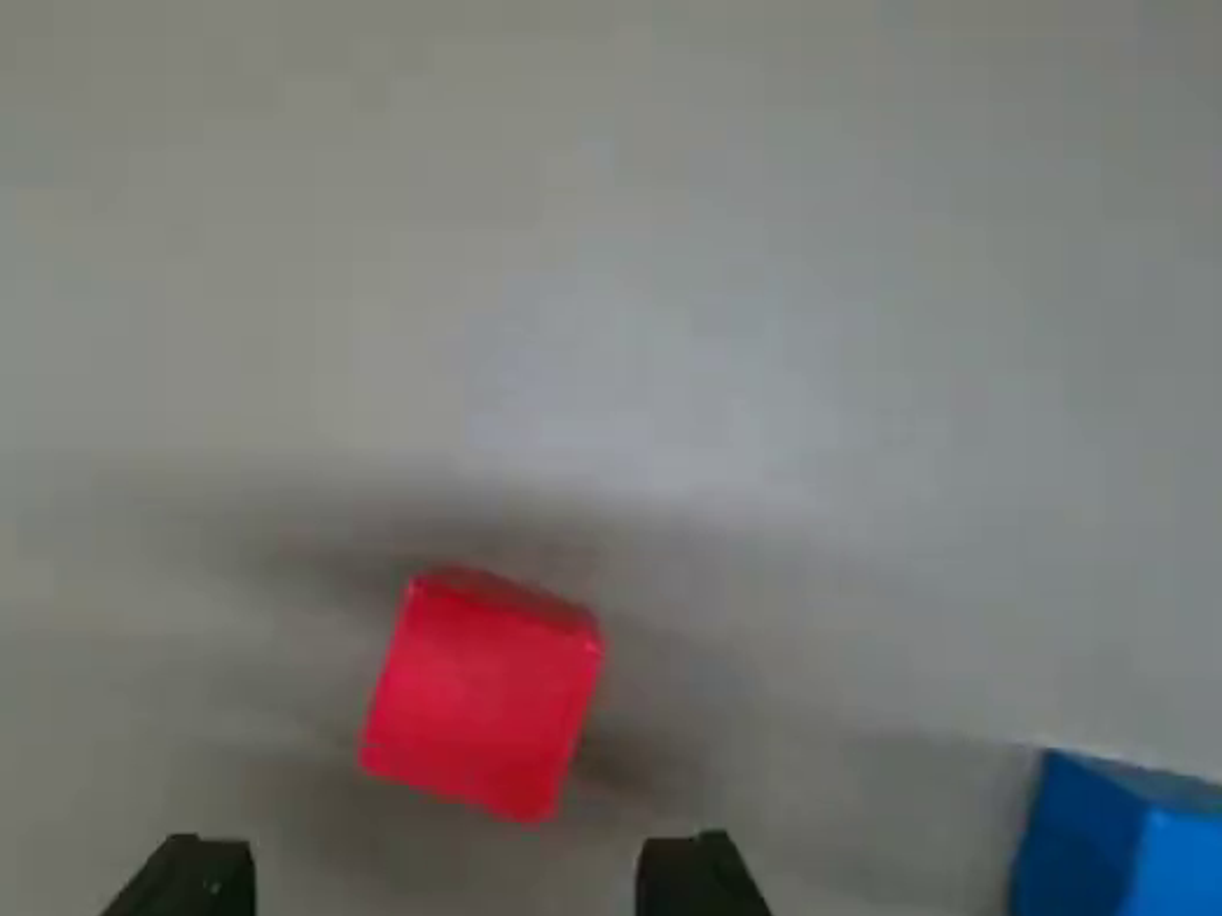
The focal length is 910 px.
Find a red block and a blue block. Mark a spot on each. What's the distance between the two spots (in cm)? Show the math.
Red block: at (494, 660), depth ≈ 21.5 cm
Blue block: at (1134, 858), depth ≈ 21.3 cm
Gap across the image ≈ 15.9 cm
Depth gap = 21.5 − 21.3 = 0.2 cm
Total distance = √(gap across the image² + depth gap²) = √(15.9² + 0.2²) = 15.9 cm
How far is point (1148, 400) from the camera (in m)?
0.245
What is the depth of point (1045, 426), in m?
0.248
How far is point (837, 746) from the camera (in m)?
0.260
